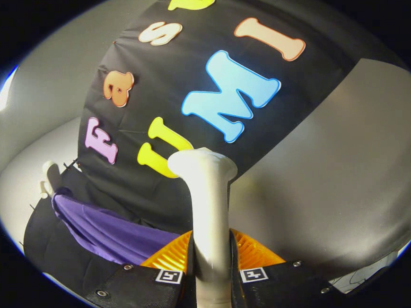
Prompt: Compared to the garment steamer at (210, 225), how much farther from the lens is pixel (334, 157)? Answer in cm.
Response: 6.9

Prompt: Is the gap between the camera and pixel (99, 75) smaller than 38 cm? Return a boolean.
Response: false

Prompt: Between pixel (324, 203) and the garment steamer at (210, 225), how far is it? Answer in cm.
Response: 16.5

